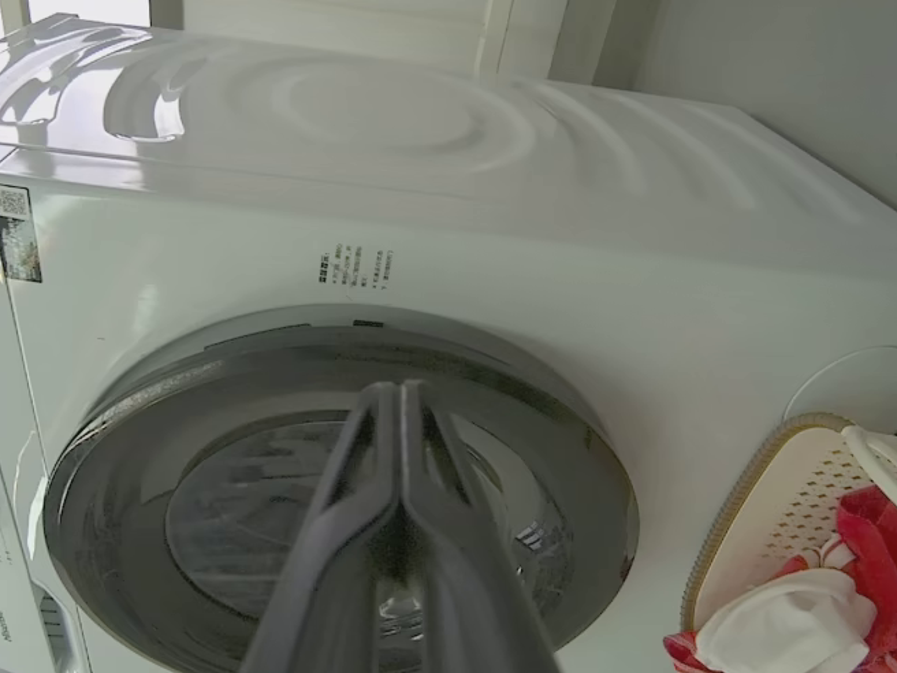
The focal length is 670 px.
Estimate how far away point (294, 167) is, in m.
0.46
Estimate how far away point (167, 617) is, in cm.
58.9
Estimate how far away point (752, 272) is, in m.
0.43
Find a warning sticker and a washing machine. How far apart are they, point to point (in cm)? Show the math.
Warning sticker: pixel (357, 263), depth ≈ 42.9 cm
Washing machine: pixel (175, 229), depth ≈ 41.8 cm
Offset in the image plane ≈ 11.5 cm
Depth offset = 42.9 − 41.8 = 1.1 cm
Total distance = √(offset in the image plane² + depth offset²) = √(11.5² + 1.1²) = 11.6 cm
